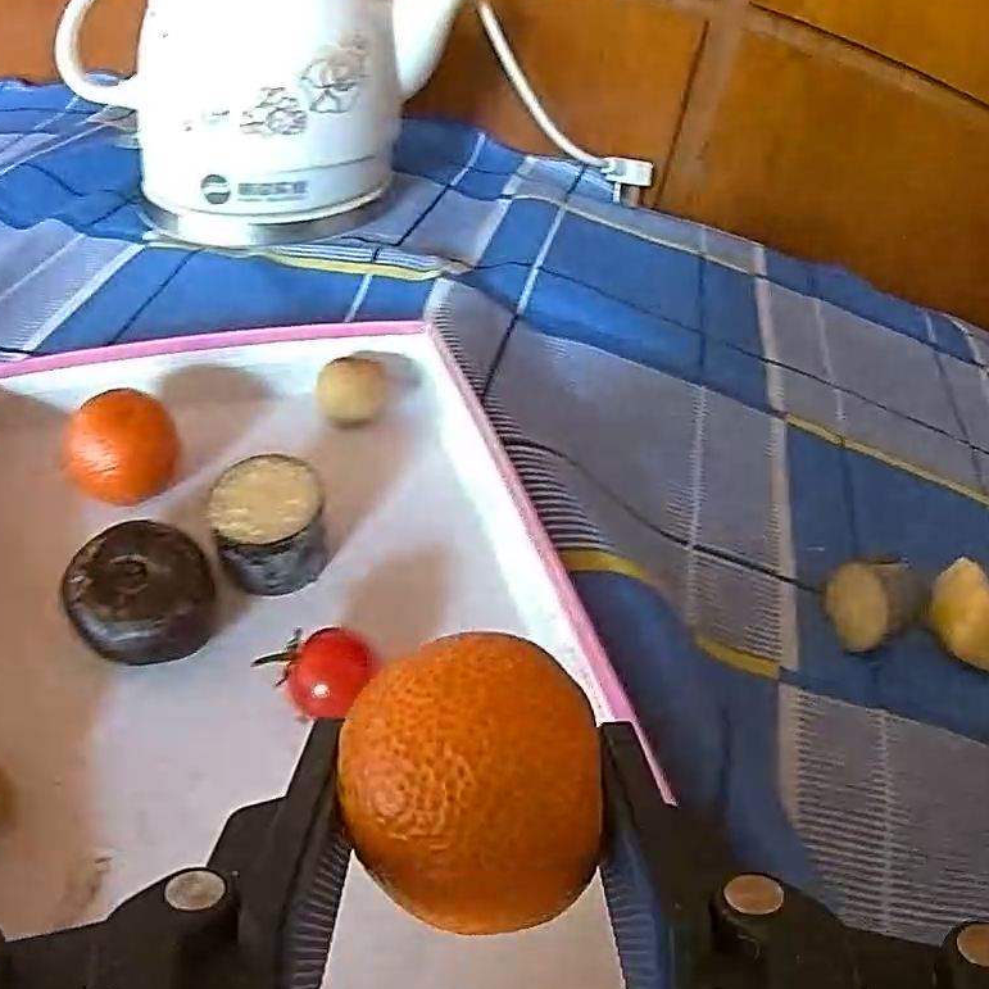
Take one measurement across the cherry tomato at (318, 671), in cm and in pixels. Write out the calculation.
True size ~ 2.5 cm
Opposite edges: (287, 699), (359, 637)
Size in the image = sqrt((359 - 287)**2 + (699 - 637)**2) = 95 px
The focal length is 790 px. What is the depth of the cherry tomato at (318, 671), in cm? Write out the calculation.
Distance = focal length * true size / size in the image = 790 * 2.5 / 95 = 20.8 cm
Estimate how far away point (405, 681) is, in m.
0.103
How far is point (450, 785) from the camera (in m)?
0.092
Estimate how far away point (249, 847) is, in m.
0.084
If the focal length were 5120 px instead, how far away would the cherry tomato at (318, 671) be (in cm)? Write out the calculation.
Distance = focal length * true size / size in the image = 5120 * 2.5 / 95 = 134.7 cm
